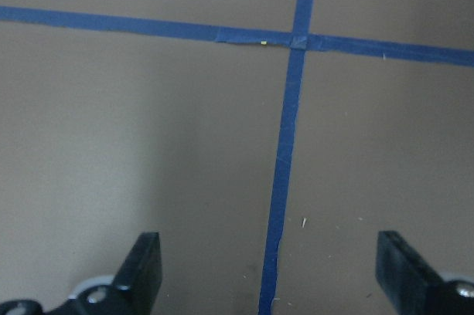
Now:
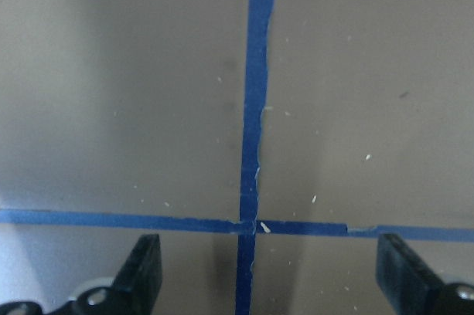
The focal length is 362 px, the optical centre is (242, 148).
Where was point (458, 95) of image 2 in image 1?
hidden
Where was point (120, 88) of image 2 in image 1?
[174, 278]
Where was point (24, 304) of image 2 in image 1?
on the gripper
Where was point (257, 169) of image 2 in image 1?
out of view
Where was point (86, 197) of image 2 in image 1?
out of view
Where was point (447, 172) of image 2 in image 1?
out of view
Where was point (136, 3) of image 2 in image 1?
[196, 226]
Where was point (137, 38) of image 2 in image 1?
[192, 247]
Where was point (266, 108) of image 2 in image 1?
[274, 299]
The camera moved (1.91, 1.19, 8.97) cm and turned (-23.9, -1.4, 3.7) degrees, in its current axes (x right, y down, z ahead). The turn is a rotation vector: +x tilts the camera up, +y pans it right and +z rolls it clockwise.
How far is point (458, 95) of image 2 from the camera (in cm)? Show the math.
Match in image 1: hidden, so can't triangulate
Estimated depth ≈ 16.0 cm
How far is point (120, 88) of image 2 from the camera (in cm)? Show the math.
Match in image 1: (174, 278)
Lens distortion: small
Without the rotation = (174, 278) rotated by (23.9, 1.4, -3.7) degrees = (190, 125)
Parallax in x = 190 - 120 = 70 px
Pixels from centre = 190 - 242 = -52 px
Depth = (focal length · move right - pixels from centre · move ahead) / parallax = (362 · 1.91 - (-52) · 8.97) / 70 = (691.42 - (-466.44)) / 70 = 1157.86 / 70 = 16.5 cm
